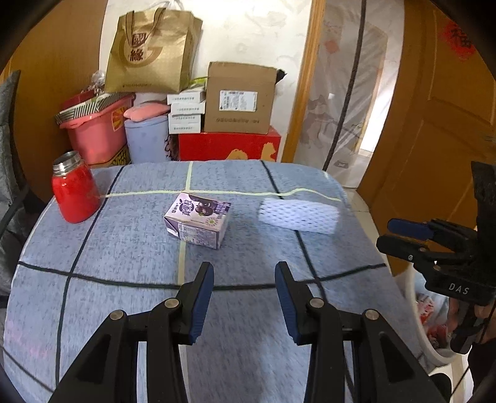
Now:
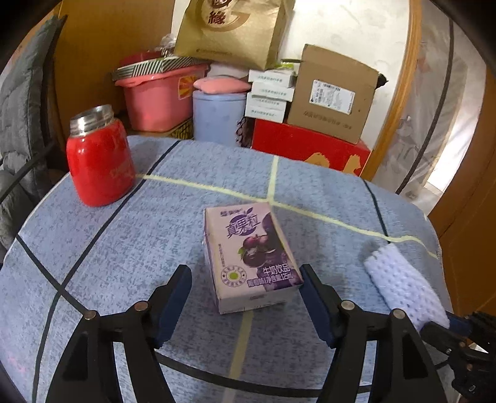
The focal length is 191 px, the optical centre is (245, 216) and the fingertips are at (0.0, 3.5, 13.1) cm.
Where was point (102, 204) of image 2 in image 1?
[83, 218]
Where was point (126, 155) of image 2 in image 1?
[93, 183]
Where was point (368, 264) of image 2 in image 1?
[257, 211]
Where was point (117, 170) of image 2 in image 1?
[90, 193]
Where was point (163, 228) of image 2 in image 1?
[127, 220]
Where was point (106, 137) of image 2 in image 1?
[79, 173]
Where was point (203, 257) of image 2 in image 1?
[152, 228]
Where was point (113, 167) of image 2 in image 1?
[87, 191]
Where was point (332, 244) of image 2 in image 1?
[231, 205]
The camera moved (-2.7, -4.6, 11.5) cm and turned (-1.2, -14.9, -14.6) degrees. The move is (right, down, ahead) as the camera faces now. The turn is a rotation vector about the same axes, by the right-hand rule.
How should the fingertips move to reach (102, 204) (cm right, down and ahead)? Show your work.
Match in image 1: (83, 218)
Lens distortion: too large to triangulate
Depth by eye ≈ 16.8 cm
Right of the camera ≈ -16.0 cm
Down from the camera ≈ -1.4 cm
From the fingertips = (right, down, depth) - fingertips = (-16.0, -1.4, 16.8) - (0.0, 3.5, 13.1) = (-16.0, -4.9, 3.7) cm
Would closing now pinch that exact spot? no
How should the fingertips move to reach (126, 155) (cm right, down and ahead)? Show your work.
Match in image 1: (93, 183)
Lens distortion: too large to triangulate
Depth by eye ≈ 17.7 cm
Right of the camera ≈ -13.6 cm
Down from the camera ≈ -6.9 cm
From the fingertips = (right, down, depth) - fingertips = (-13.6, -6.9, 17.7) - (0.0, 3.5, 13.1) = (-13.6, -10.4, 4.6) cm
Would closing now pinch that exact spot? no
